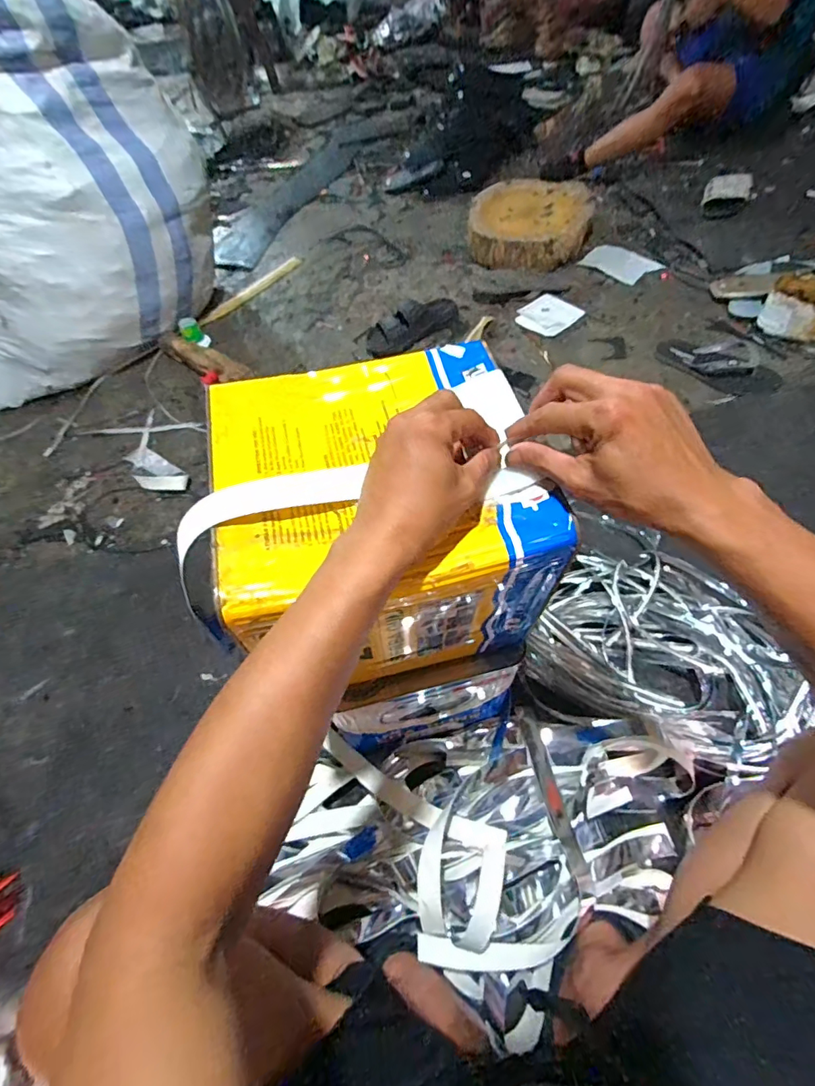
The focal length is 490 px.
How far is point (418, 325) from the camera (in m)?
1.24
